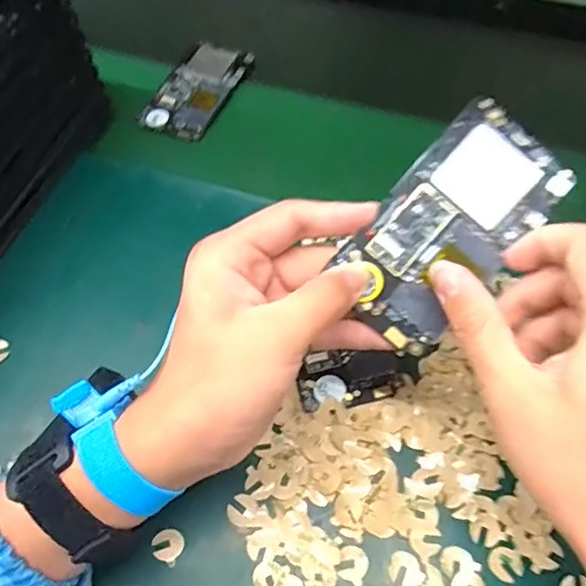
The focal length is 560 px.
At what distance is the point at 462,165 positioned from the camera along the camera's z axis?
0.285m

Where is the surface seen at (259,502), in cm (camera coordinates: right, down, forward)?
(-2.0, 12.2, 32.8)

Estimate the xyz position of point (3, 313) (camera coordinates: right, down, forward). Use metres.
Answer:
(-0.198, 0.014, 0.384)

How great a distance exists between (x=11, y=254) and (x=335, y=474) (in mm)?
272

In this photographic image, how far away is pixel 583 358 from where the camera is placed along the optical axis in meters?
0.216

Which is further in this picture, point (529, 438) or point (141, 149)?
point (141, 149)

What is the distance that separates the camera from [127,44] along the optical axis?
59.6 centimetres

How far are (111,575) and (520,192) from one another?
299 mm

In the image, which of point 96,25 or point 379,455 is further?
point 96,25

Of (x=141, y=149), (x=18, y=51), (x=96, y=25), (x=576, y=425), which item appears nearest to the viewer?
(x=576, y=425)

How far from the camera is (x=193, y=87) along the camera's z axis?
501mm

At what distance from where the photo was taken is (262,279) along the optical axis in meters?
0.277

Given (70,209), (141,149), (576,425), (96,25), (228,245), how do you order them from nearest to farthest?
(576,425) → (228,245) → (70,209) → (141,149) → (96,25)

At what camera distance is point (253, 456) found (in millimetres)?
339

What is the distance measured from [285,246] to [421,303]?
0.074m

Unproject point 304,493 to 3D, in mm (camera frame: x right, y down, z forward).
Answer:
(7, 118, 329)

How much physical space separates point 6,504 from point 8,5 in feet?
0.975

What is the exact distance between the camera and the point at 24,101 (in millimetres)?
380

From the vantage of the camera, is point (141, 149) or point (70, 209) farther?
point (141, 149)

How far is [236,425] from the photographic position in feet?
0.805

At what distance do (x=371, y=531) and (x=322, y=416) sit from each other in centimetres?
7.0

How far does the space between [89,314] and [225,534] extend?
185mm

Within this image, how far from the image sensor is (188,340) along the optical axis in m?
0.253
